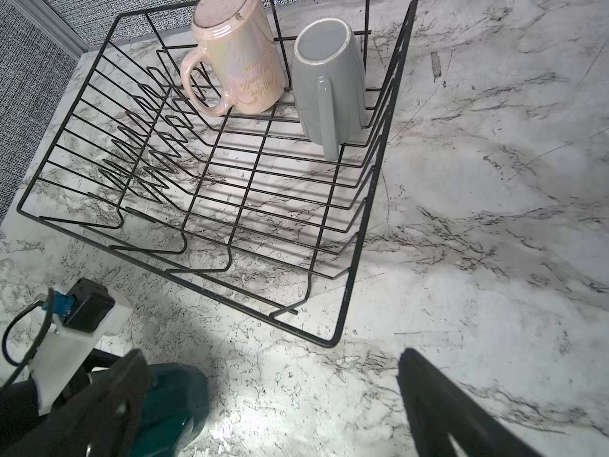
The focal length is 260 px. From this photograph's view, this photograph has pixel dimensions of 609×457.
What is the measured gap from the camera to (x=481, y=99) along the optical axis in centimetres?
32.3

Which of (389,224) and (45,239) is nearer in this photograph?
(389,224)

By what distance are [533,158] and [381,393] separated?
270 millimetres

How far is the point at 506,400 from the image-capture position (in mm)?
246

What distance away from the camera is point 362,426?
26.0 cm

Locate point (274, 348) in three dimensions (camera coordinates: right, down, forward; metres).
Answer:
(-0.037, 0.128, 0.295)

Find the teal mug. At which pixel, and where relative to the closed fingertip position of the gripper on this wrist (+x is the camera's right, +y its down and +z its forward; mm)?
(172, 399), offset (-109, 102, 133)

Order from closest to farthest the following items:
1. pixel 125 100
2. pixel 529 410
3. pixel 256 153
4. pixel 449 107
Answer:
1. pixel 529 410
2. pixel 449 107
3. pixel 256 153
4. pixel 125 100

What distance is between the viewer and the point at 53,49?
57.9cm

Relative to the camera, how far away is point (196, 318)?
1.064ft

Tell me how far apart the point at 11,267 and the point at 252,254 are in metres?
0.520

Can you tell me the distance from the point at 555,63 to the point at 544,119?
68mm

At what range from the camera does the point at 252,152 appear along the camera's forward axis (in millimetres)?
373

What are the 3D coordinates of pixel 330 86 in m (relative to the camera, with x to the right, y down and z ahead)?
(0.023, -0.124, 0.239)

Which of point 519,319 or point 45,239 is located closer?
point 519,319

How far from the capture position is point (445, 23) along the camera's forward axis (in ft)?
1.186

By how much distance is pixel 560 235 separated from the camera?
0.271 metres

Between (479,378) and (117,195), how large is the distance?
0.548 metres

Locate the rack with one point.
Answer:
(368, 197)
